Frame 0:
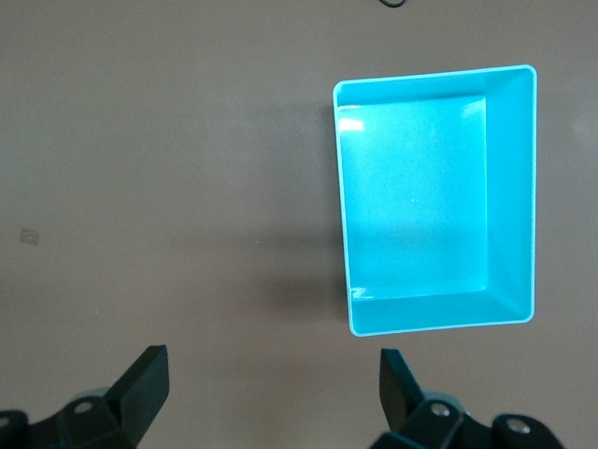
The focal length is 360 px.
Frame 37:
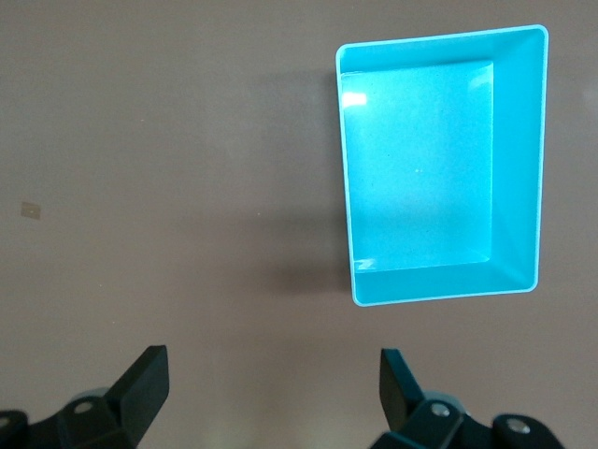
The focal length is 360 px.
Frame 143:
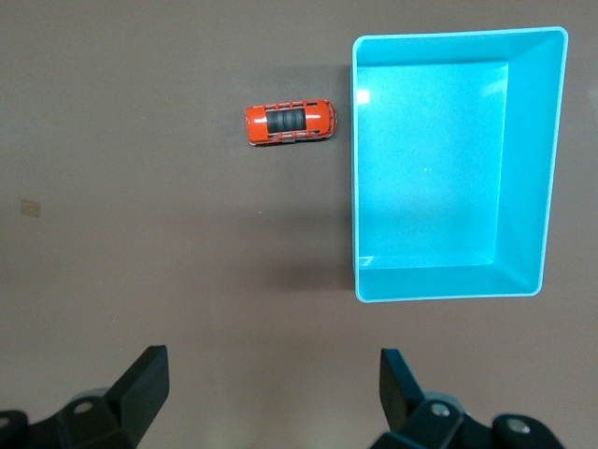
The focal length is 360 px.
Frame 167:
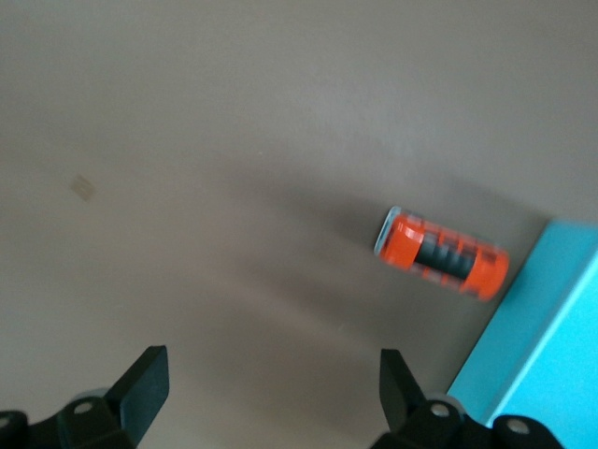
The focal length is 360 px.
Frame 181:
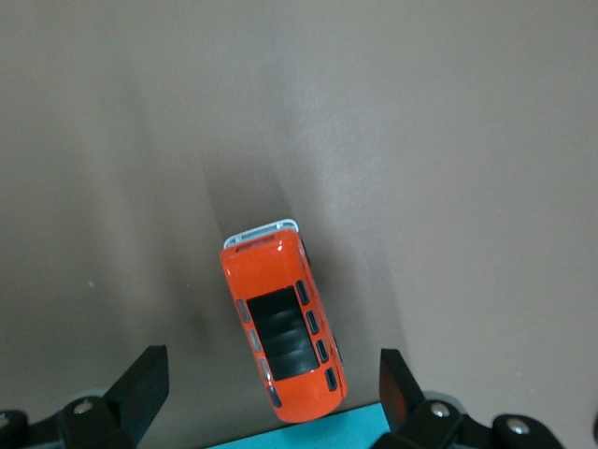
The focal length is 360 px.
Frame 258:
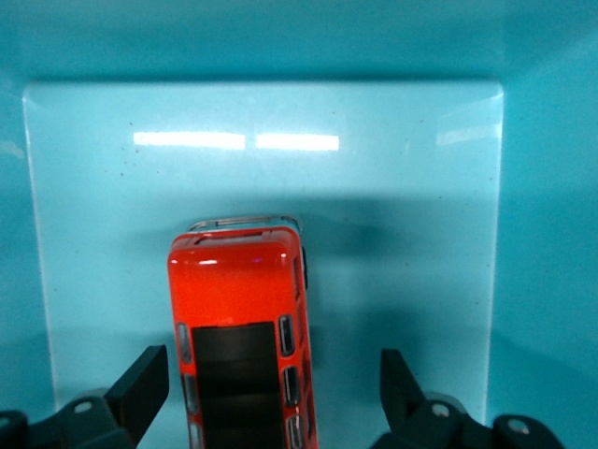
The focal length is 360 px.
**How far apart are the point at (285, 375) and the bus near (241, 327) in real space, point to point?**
2.3 centimeters

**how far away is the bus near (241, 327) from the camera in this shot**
12.0 centimeters

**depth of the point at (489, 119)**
16.3 centimeters

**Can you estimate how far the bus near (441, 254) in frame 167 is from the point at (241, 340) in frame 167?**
25.0 centimeters

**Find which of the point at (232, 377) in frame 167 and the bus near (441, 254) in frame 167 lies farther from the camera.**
the point at (232, 377) in frame 167

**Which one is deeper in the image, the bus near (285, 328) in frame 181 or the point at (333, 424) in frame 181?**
the point at (333, 424) in frame 181

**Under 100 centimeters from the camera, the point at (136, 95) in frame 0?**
yes

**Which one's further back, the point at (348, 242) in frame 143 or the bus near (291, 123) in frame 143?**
the point at (348, 242) in frame 143

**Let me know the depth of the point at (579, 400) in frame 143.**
60.2 centimeters

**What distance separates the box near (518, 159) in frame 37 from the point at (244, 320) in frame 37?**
45.9 centimeters

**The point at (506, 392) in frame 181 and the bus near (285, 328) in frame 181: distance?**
18.5 centimeters

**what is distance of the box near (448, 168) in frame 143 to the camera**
52.6 centimeters

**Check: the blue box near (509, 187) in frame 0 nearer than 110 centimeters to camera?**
yes

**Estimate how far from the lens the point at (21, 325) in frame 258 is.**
16.2 centimeters

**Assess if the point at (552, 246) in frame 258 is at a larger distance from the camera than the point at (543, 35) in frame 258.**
yes

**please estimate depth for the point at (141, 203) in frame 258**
16.4 centimeters

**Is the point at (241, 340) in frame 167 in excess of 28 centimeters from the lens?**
yes

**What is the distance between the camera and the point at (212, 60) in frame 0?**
51.4 centimeters

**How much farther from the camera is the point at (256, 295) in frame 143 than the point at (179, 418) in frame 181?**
31.1 centimeters

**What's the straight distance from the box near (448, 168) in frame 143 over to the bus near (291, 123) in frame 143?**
24.1 centimeters

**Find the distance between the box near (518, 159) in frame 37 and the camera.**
47.2 centimeters

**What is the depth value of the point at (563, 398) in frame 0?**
58.5 centimeters

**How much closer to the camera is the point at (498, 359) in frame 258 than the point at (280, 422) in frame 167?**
27.1 centimeters

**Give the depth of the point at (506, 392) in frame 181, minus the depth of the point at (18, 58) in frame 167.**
-14.7 centimeters

